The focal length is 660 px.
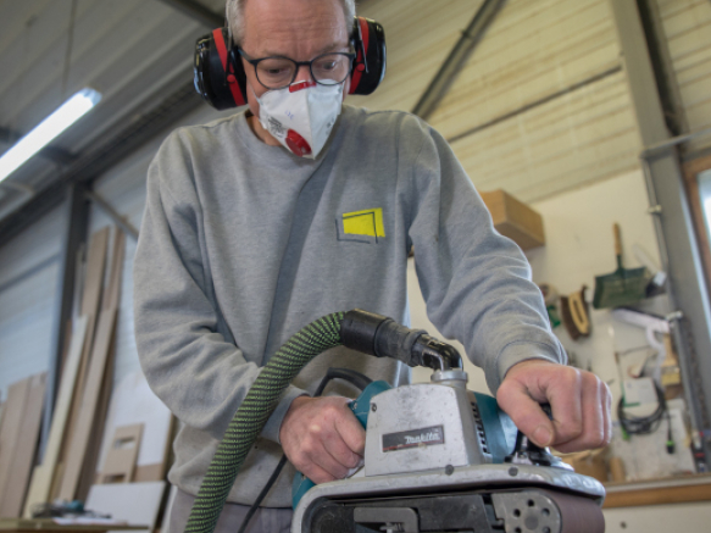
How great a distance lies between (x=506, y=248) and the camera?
1163mm

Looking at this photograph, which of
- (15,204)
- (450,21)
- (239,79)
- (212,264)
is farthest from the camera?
(15,204)

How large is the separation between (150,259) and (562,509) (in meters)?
0.78

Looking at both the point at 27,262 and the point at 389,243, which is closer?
the point at 389,243

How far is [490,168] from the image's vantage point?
370 centimetres

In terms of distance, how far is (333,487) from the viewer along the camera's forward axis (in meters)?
0.80

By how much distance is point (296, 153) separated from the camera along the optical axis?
1.27 metres

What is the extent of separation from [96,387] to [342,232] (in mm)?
4904

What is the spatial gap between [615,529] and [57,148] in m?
6.21

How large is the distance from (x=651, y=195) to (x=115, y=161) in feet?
16.8

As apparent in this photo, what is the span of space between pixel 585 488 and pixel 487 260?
1.59 ft

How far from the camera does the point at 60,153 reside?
6.66m

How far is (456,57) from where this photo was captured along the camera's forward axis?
4.02m

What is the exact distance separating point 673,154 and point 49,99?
525 centimetres

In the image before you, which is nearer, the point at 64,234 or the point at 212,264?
the point at 212,264

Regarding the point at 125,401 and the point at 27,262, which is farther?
the point at 27,262

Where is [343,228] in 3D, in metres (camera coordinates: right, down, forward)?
(-0.02, -0.07, 1.21)

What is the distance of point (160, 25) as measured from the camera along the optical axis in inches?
205

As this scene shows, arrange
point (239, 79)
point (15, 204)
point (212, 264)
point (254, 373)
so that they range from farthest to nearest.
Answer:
point (15, 204)
point (239, 79)
point (212, 264)
point (254, 373)

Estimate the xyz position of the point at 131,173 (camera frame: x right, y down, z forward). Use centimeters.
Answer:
(-217, -89, 633)

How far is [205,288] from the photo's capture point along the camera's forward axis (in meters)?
1.18

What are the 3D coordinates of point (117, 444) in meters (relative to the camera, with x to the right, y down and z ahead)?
(-1.85, 1.38, 5.03)

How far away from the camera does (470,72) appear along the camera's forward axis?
3.98m
